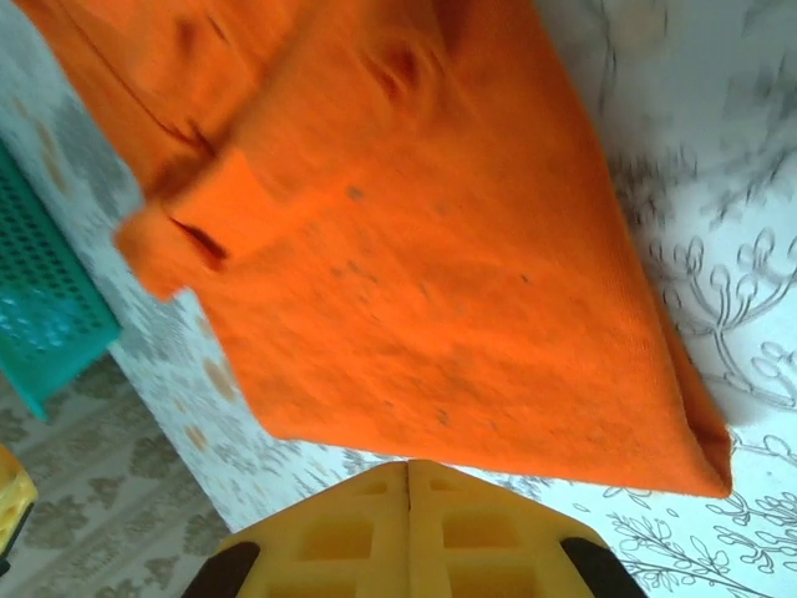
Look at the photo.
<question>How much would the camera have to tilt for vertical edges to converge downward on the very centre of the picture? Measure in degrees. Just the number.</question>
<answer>53</answer>
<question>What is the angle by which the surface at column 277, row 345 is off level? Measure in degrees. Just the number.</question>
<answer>4</answer>
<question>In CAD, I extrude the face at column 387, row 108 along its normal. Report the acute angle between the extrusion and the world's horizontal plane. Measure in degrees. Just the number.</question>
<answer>61</answer>
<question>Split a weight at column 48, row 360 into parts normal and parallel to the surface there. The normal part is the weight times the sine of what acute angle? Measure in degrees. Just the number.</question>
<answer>12</answer>
